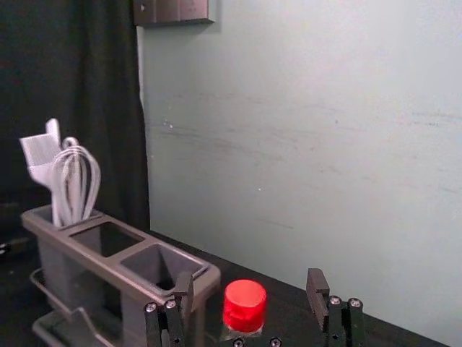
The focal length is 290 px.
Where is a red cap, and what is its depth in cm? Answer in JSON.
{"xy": [245, 306], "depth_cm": 18.8}
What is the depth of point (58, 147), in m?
0.31
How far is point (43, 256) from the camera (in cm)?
31.6
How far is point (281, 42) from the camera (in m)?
0.68
